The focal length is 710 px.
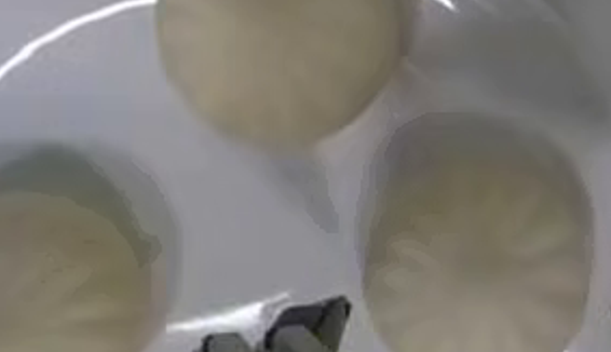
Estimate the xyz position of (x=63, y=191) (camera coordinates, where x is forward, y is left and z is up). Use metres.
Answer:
(0.273, 0.083, -0.005)

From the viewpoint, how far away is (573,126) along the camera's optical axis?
24.6cm

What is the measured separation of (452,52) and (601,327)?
0.390ft

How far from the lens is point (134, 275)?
0.25 m

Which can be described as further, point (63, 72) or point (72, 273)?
point (63, 72)

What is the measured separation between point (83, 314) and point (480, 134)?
0.14m

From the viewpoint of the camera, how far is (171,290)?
273 millimetres

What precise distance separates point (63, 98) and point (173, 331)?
0.301 ft

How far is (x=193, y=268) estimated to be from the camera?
0.27 m

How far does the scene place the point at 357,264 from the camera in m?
0.27

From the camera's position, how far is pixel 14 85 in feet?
0.88

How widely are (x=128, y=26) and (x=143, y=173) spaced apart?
0.171 ft

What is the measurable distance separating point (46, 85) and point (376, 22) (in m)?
0.12

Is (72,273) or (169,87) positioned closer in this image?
(72,273)

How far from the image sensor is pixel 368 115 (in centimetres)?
26.1

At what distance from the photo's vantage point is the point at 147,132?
0.27 meters

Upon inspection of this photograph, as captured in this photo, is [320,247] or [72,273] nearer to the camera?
[72,273]

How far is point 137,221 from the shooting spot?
272 millimetres

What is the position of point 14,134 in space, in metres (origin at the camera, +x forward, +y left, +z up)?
(0.271, 0.099, 0.015)

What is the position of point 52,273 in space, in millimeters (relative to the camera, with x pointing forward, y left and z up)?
(237, 75, -29)

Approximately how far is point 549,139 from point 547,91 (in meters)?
0.02
